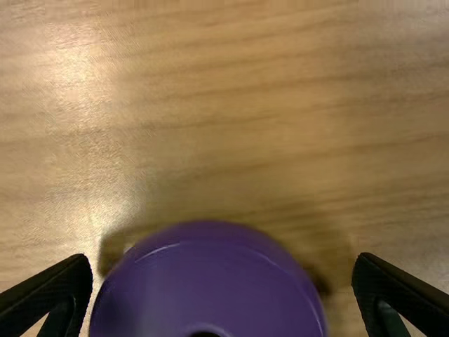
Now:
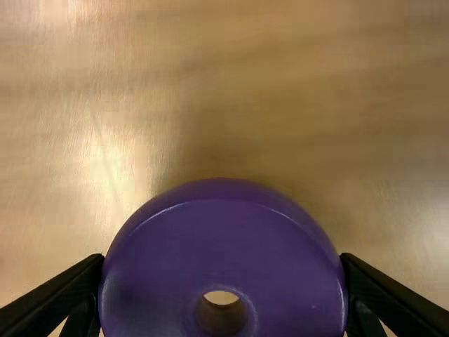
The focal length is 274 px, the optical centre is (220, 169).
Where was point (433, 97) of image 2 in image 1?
out of view
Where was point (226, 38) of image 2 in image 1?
[234, 143]
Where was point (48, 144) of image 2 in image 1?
[39, 244]
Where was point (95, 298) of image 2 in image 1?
on the gripper
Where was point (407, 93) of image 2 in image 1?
[427, 201]
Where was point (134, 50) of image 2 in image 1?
[140, 153]
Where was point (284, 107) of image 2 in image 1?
[296, 213]
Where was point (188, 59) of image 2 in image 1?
[195, 162]
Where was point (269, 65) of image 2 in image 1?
[279, 171]
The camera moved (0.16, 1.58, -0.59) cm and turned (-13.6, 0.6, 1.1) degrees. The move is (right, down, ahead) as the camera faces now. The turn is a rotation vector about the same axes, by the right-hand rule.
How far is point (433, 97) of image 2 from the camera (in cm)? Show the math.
Same point in image 1: out of view, so can't triangulate
Estimated depth ≈ 10.1 cm
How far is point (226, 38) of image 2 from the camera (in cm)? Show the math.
Same point in image 1: (234, 143)
Lens distortion: small
Without the rotation = (234, 143) rotated by (13.6, -0.6, -1.1) degrees = (231, 74)
Shift in y = 74 - 38 = 36 px
Pixels from centre = 74 - 169 = -95 px
Depth = (focal length * move down - pixels from centre * move ahead) / shift = (274 * 1.58 - (-95) * (-0.59)) / 36 = (432.92 - 56.05) / 36 = 376.87 / 36 = 10.5 cm
